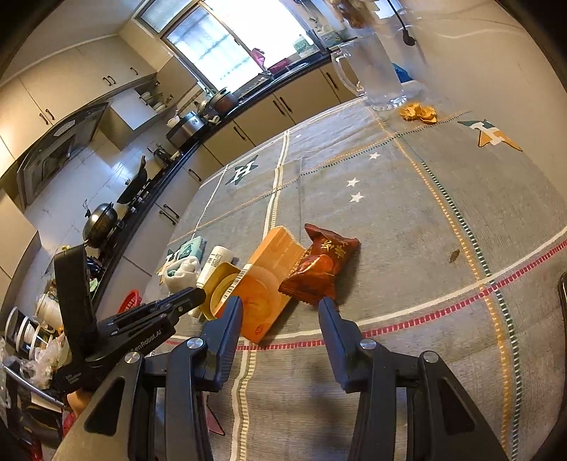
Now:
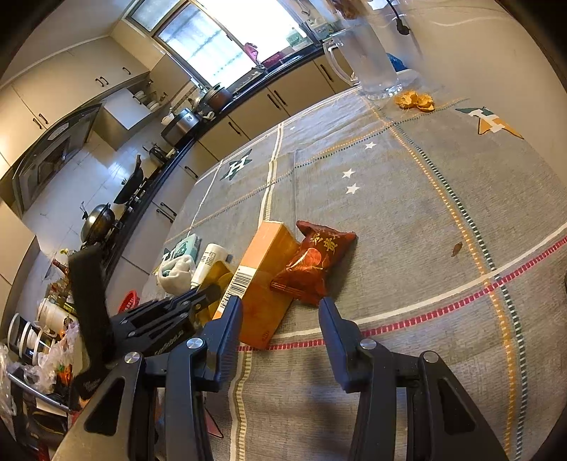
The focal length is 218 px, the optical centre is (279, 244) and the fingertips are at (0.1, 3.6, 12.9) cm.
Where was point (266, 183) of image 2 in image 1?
[272, 189]
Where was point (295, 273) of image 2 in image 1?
[306, 277]
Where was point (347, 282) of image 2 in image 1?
[350, 285]
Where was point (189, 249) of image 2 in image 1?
[194, 250]
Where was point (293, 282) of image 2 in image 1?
[303, 286]
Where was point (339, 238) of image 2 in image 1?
[347, 245]
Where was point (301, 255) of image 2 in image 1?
[312, 260]
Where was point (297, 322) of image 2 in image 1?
[301, 323]
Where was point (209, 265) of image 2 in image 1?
[215, 267]
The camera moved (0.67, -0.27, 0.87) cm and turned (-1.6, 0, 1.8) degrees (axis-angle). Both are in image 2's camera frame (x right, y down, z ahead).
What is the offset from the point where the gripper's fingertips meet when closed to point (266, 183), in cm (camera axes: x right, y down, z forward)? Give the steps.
Same point in image 1: (272, 189)
Lens distortion: small
Corrected for the turn = (272, 189) rotated by (1.6, 0, -1.8) degrees = (270, 183)
Shift in x = 270 - 266 = 4 px, too small to triangulate
Estimated depth ~ 34.6 cm
Right of the camera ~ -2.2 cm
Down from the camera ~ -10.0 cm
Offset = (right, down, depth) - fingertips = (-2.2, -10.0, 34.6) - (0.1, 3.6, 12.9) = (-2.3, -13.6, 21.7) cm
Would the fingertips close on that exact spot? no
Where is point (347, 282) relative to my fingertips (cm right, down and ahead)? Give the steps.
Same point in image 1: (350, 285)
Lens distortion: small
Corrected for the turn = (350, 285) rotated by (1.6, 0, -1.8) degrees = (351, 276)
Shift in y = 276 - 282 = -6 px, too small to triangulate
Estimated depth ~ 16.6 cm
Right of the camera ~ 5.4 cm
Down from the camera ~ 3.0 cm
Offset = (right, down, depth) - fingertips = (5.4, 3.0, 16.6) - (0.1, 3.6, 12.9) = (5.3, -0.6, 3.7) cm
Would the fingertips close on that exact spot? no
